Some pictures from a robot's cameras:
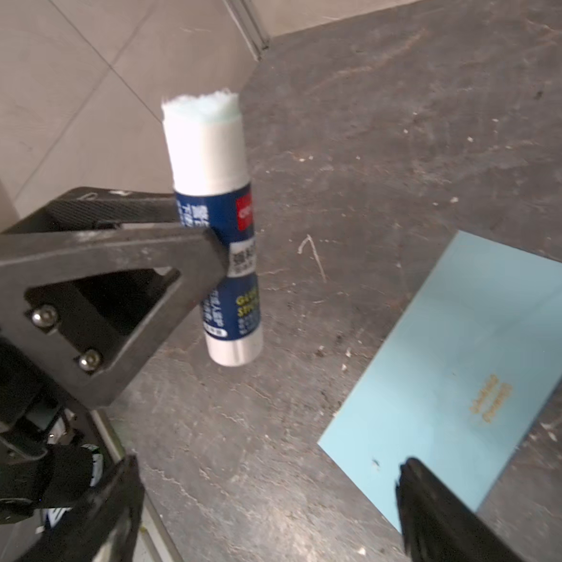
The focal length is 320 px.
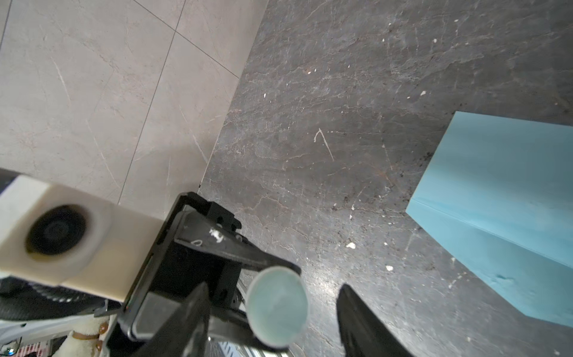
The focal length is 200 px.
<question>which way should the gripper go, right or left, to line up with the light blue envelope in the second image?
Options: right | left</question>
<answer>right</answer>
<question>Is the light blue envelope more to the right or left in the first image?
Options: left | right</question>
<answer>right</answer>
